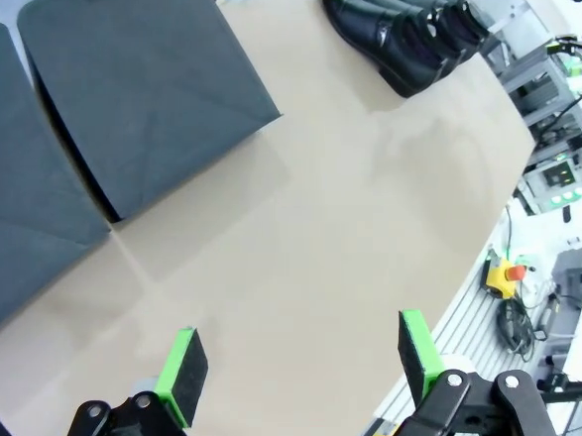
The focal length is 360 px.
The camera sees the spot at (282, 58) at a depth of 50.9cm.
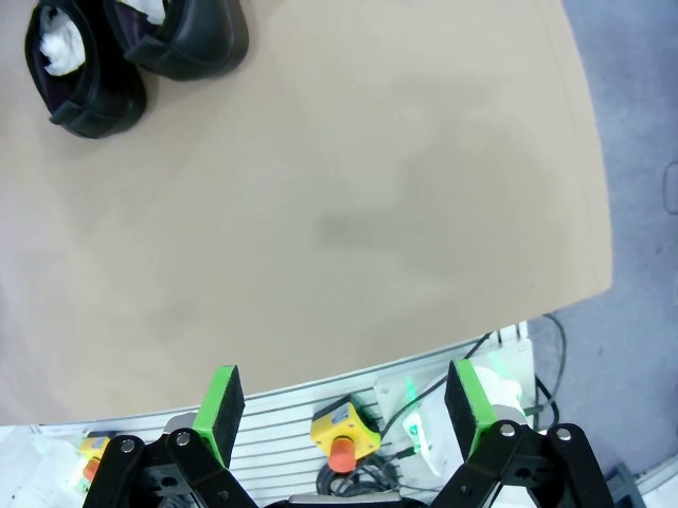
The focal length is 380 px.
The camera sees the spot at (613, 122) at a depth of 109.3cm.
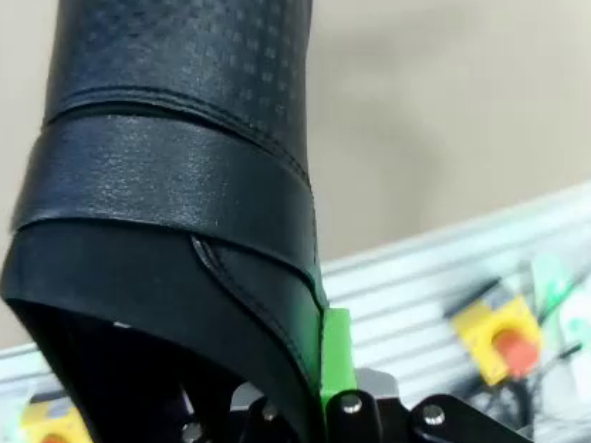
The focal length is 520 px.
The camera sees the spot at (463, 60) at a depth of 32.7cm.
